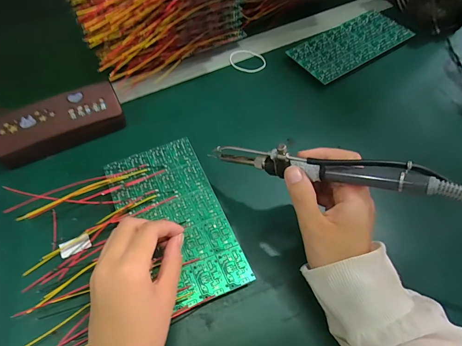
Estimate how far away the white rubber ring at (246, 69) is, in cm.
43.8
